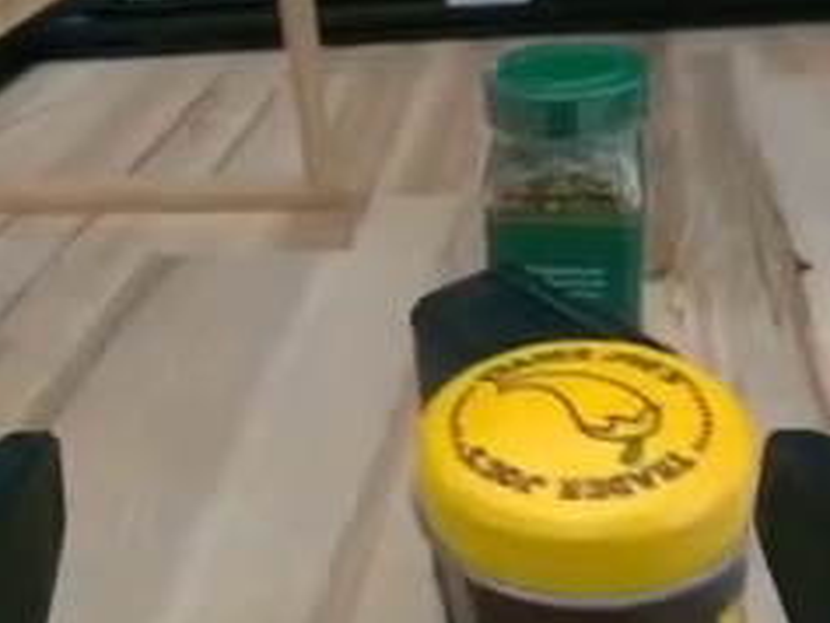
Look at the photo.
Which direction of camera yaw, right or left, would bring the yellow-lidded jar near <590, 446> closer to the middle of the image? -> Right
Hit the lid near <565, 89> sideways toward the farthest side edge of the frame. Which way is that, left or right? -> Left
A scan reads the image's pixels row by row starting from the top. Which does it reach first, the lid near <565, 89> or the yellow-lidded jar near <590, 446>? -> The lid
